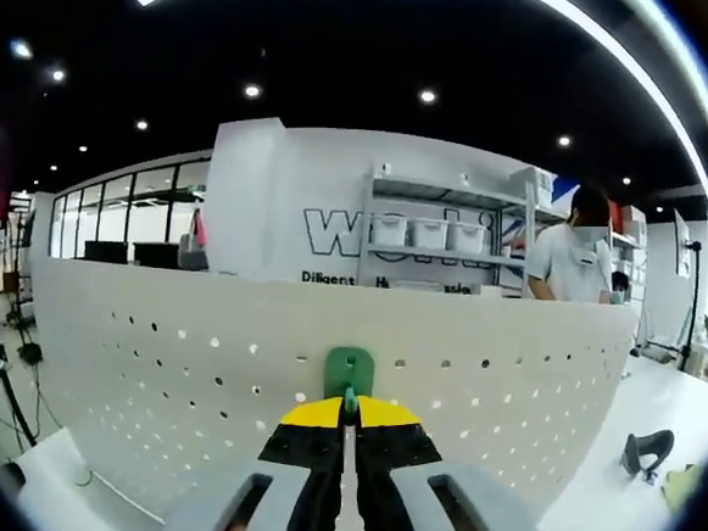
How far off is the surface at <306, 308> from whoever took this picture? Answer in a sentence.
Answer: In this image, the depth of the surface at <306, 308> is roughly 0.13 metres.
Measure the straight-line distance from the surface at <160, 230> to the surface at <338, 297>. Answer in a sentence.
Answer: The straight-line distance between the surface at <160, 230> and the surface at <338, 297> is 4.06 metres.
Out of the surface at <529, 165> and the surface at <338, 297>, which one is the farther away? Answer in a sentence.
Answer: For the surface at <529, 165> versus the surface at <338, 297>, the deeper object is the surface at <529, 165>.
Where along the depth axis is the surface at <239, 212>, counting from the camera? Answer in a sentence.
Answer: The camera sees the surface at <239, 212> at a depth of 2.28 metres.
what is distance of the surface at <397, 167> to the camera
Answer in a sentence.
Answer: The camera sees the surface at <397, 167> at a depth of 2.54 metres.
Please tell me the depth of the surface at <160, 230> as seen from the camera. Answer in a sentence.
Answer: The surface at <160, 230> lies at roughly 2.99 metres from the camera.
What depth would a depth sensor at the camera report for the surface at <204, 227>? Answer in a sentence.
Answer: Seen from the camera, the surface at <204, 227> lies at a depth of 2.25 metres.
